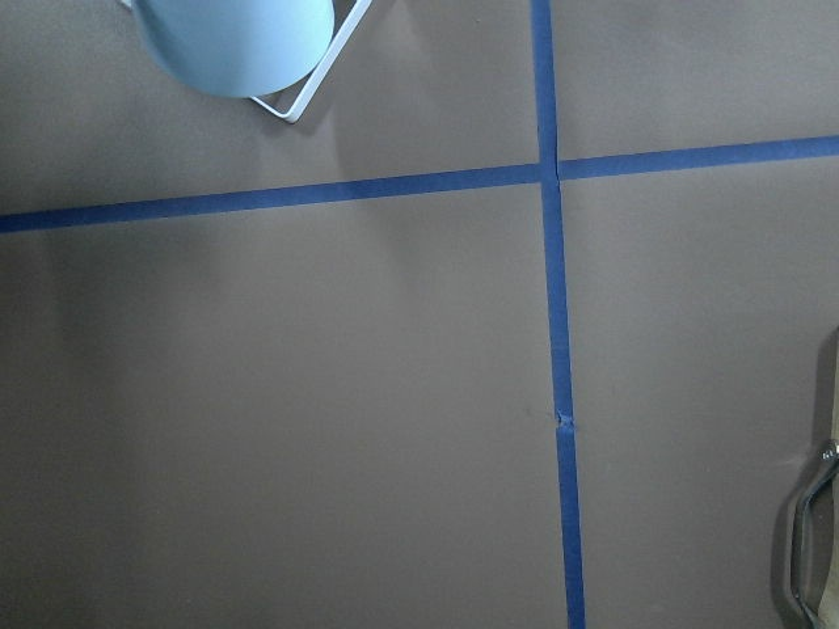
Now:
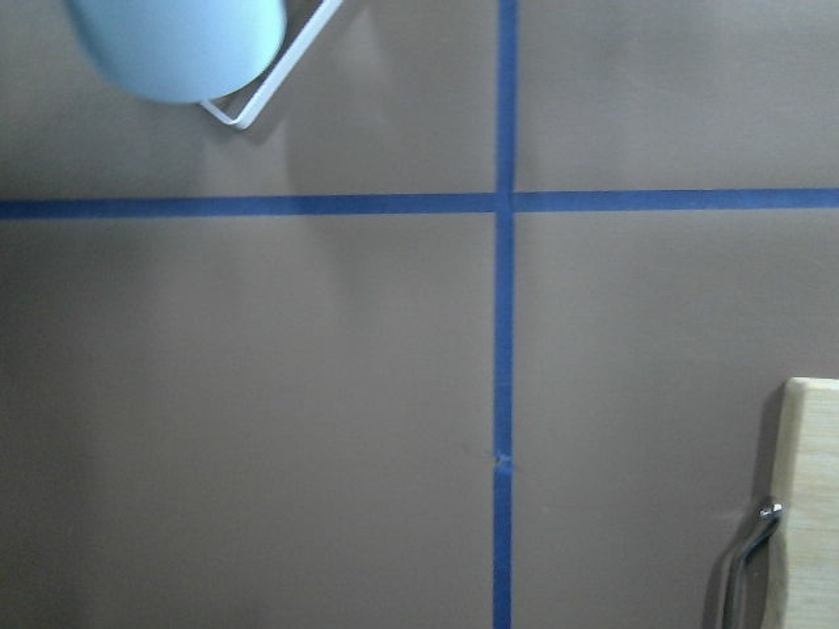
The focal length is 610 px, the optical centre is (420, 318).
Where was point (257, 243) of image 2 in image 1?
[314, 229]
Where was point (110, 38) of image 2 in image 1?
[186, 38]
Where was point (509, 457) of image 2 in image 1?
[570, 418]
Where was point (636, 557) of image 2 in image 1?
[701, 508]
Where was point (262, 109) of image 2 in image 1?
[310, 101]
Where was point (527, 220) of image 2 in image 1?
[573, 187]
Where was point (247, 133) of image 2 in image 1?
[297, 125]
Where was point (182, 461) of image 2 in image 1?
[257, 443]
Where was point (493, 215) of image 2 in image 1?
[539, 185]
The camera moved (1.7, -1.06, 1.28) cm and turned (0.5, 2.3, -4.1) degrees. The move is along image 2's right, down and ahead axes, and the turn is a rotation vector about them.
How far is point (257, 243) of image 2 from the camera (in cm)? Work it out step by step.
Same point in image 1: (314, 229)
Lens distortion: small
Without the rotation = (314, 229) rotated by (-0.5, -2.3, 4.1) degrees = (295, 225)
Parallax in x = 295 - 257 = 38 px
Pixels from centre = 295 - 420 = -125 px
Depth = (focal length × move right - pixels from centre × move ahead) / parallax = (610 × 1.7 - (-125) × 1.28) / 38 = (1037 - (-160)) / 38 = 1197 / 38 = 31.5 cm
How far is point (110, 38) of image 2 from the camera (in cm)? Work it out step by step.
Same point in image 1: (186, 38)
Lens distortion: small
Without the rotation = (186, 38) rotated by (-0.5, -2.3, 4.1) degrees = (179, 23)
Parallax in x = 179 - 110 = 69 px
Pixels from centre = 179 - 420 = -241 px
Depth = (focal length × move right - pixels from centre × move ahead) / parallax = (610 × 1.7 - (-241) × 1.28) / 69 = (1037 - (-308.48)) / 69 = 1345.48 / 69 = 19.5 cm
